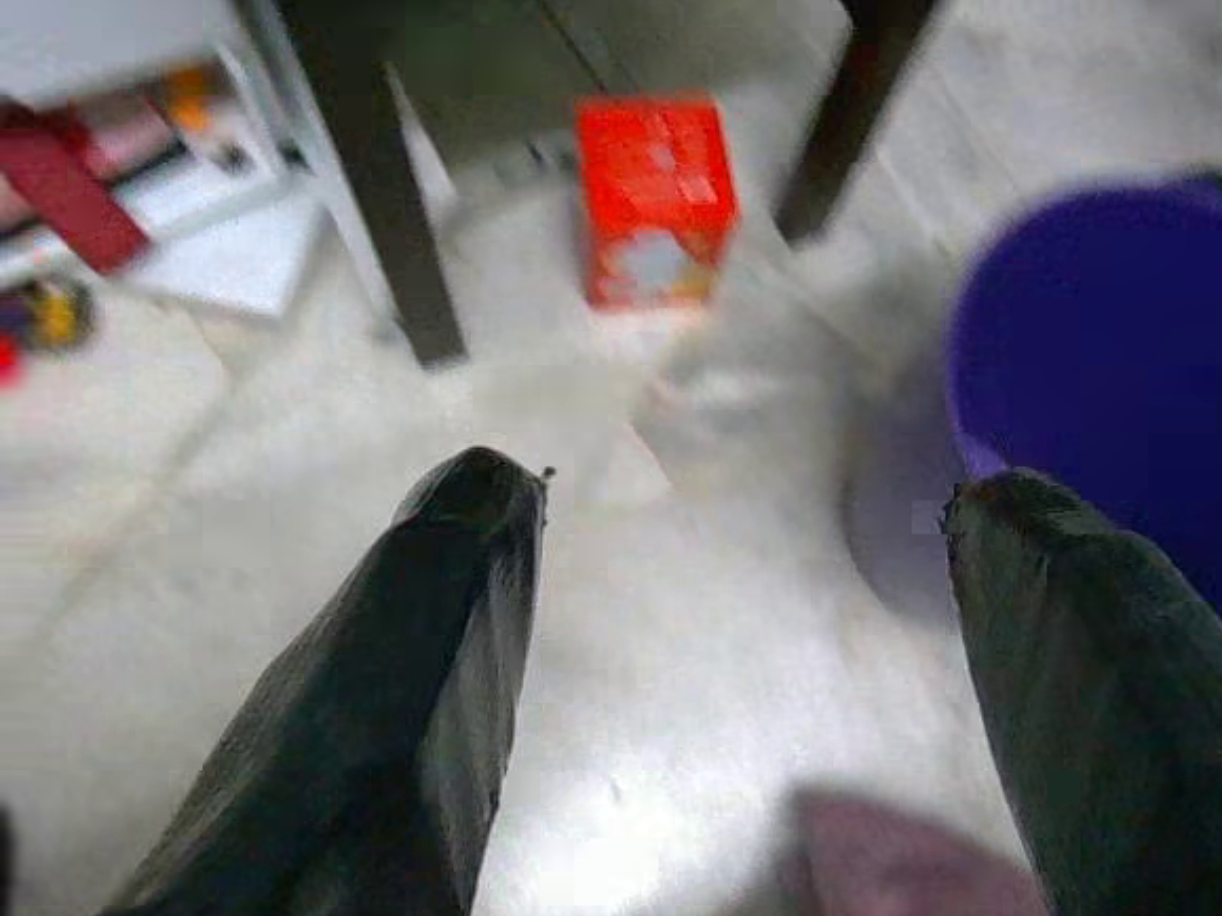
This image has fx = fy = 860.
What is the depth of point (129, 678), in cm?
61.6
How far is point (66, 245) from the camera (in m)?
0.649
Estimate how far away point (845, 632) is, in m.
0.694
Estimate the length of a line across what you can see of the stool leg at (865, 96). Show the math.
Real size ≈ 4.0 cm
Opposite edges: (835, 81), (884, 106)
Size in pixels = sqrt((884 - 835)^2 + (106 - 81)^2) = 55 px
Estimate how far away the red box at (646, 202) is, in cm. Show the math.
Real size ≈ 11.3 cm
Opposite edges: (584, 206), (734, 197)
Size in pixels = sqrt((734 - 584)^2 + (206 - 197)^2) = 150 px
Depth = focal length * real size / size in pixels = 860 * 11.3 / 150 = 64.8 cm
